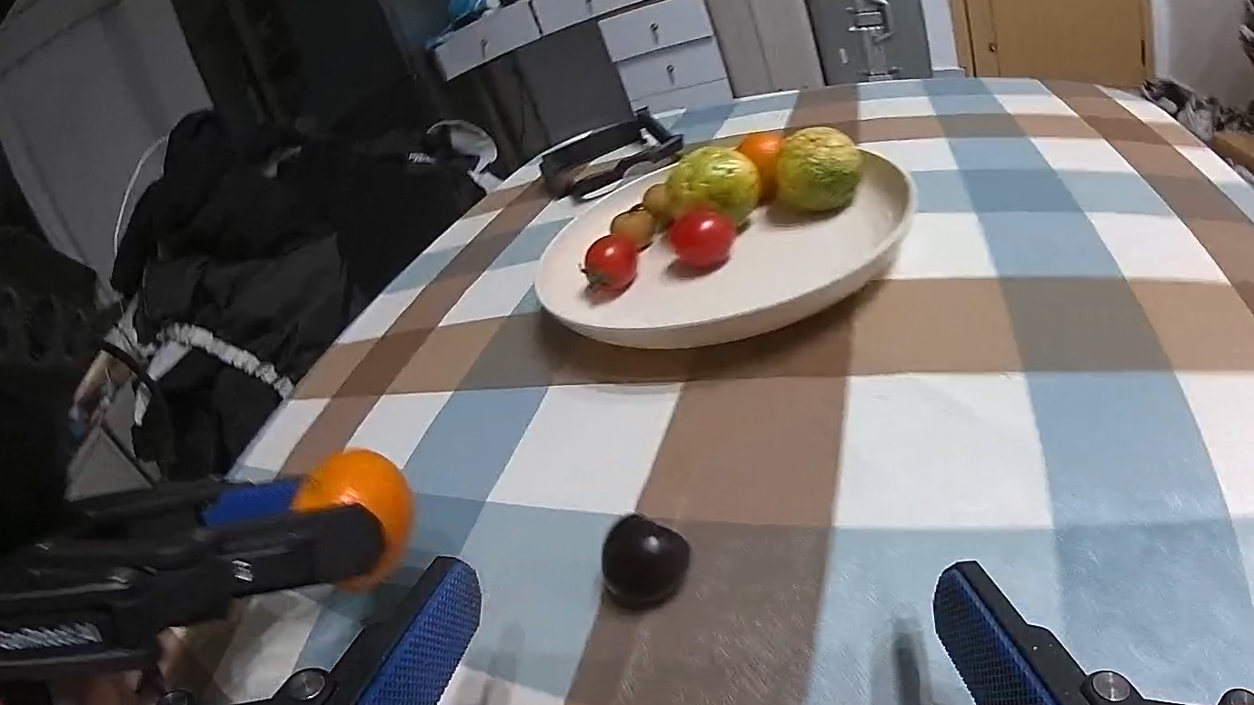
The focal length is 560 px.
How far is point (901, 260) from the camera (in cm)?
24.4
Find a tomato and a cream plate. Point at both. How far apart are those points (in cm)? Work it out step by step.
Tomato: at (702, 238), depth ≈ 25.8 cm
Cream plate: at (793, 267), depth ≈ 25.7 cm
Difference in the image plane ≈ 4.6 cm
Depth difference = 25.8 − 25.7 = 0.1 cm
Straight-line distance = √(difference in the image plane² + depth difference²) = √(4.6² + 0.1²) = 4.6 cm
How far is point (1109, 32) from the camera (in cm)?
143.0
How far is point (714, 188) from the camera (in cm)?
26.6
